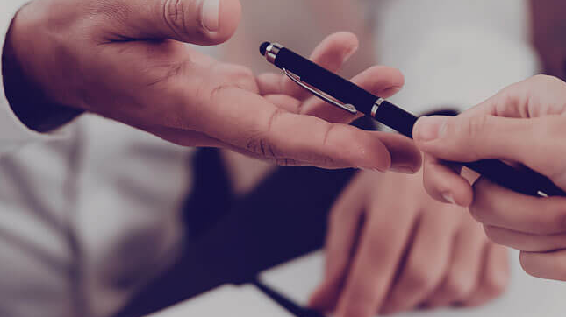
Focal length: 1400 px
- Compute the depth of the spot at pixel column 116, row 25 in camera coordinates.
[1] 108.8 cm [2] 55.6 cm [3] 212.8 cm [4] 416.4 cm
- 2
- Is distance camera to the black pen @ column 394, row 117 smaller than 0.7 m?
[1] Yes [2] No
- 1
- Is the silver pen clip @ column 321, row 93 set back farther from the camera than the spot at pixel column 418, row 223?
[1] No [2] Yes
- 1
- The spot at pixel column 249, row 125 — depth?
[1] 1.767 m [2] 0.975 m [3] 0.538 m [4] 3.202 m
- 3
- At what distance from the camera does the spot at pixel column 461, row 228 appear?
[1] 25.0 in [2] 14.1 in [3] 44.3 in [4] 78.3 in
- 1
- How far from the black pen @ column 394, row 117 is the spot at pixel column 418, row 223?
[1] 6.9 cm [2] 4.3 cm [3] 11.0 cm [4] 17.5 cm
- 3
